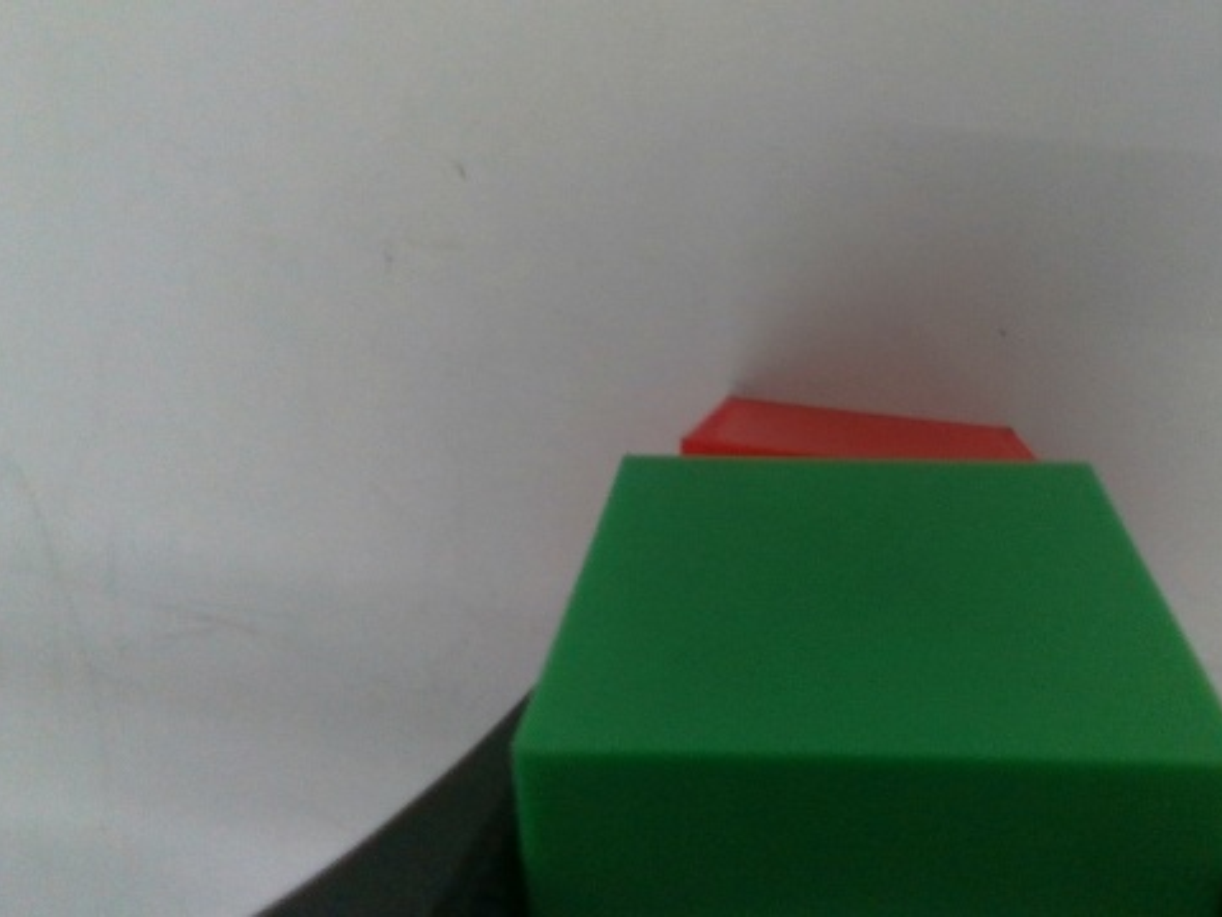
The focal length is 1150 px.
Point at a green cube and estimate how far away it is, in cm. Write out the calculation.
Position in the image: (882, 676)
Edge pixels: (538, 686), (1210, 686)
Span in the image = 1210 - 538 = 672 px
Physical span ~ 5.0 cm
Distance from the camera = focal length * physical span / span in the image = 1150 * 5.0 / 672 = 8.6 cm
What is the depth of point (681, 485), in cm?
11.3
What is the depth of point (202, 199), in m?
0.19
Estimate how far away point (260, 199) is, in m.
0.19
